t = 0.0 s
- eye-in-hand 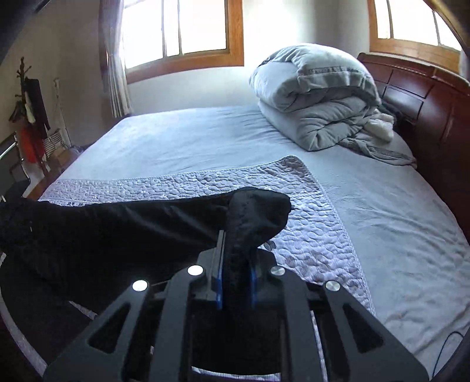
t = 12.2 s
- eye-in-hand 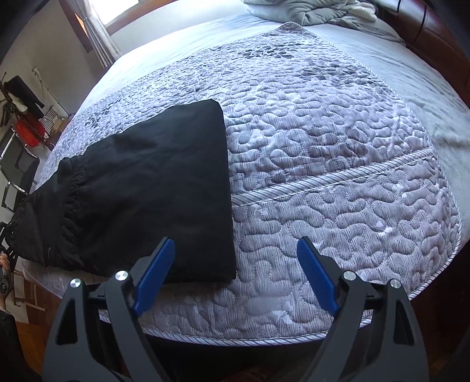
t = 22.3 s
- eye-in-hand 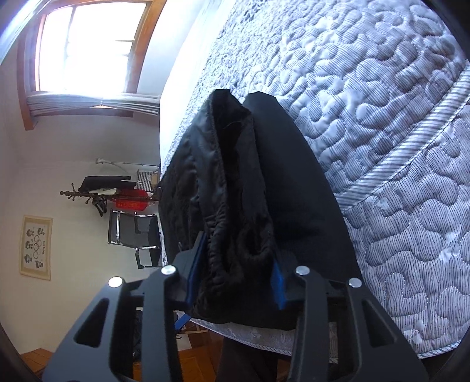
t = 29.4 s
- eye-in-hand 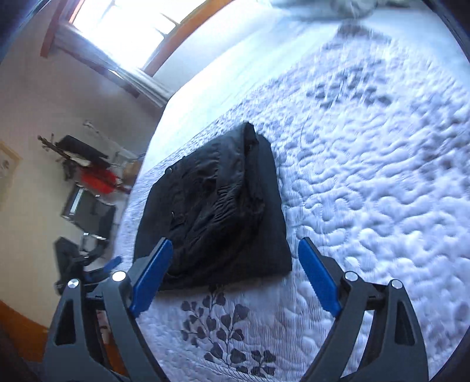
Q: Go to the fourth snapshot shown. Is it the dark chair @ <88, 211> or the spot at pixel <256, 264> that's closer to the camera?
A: The spot at pixel <256, 264>
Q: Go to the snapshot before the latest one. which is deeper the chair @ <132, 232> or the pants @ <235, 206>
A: The chair
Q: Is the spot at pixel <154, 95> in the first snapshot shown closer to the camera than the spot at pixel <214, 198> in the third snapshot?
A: No
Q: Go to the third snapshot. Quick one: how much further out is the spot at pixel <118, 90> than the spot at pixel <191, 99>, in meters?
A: 1.04 m
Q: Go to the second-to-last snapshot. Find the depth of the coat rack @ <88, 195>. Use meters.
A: 1.77 m
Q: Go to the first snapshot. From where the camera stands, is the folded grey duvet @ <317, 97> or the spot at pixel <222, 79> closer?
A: The folded grey duvet @ <317, 97>
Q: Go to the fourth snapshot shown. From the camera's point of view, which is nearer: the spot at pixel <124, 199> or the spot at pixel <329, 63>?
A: The spot at pixel <329, 63>
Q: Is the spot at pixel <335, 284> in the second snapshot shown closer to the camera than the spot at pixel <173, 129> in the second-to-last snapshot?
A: Yes
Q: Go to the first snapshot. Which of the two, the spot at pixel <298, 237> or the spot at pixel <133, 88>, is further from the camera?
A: The spot at pixel <133, 88>
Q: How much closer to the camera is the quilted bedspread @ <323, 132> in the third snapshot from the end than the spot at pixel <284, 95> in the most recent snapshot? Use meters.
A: 0.15 m
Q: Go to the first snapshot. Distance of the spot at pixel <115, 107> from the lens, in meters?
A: 1.52 m
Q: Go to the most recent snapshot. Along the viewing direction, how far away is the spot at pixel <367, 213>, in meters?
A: 0.15 m
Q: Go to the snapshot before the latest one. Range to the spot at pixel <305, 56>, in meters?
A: 0.14 m
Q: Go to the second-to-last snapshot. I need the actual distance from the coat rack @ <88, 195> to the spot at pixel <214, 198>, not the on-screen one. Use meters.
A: 2.54 m
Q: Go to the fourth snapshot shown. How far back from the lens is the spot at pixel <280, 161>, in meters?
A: 0.27 m
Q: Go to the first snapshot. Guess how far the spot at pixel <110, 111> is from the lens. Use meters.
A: 1.69 m
